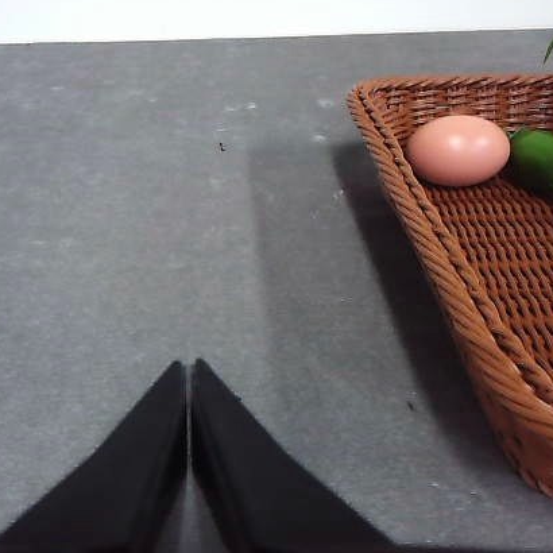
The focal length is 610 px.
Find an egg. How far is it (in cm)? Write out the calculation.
Pixel: (459, 149)
Edge pixels: (457, 115), (457, 185)
Apparent size = 185 - 115 = 70 px
Actual size ~ 4.3 cm
Distance = focal length * actual size / apparent size = 610 * 4.3 / 70 = 37.5 cm
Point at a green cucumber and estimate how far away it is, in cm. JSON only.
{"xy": [552, 167], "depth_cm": 35.5}
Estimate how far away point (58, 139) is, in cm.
48.8
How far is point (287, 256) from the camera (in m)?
0.349
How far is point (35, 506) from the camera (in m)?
0.074
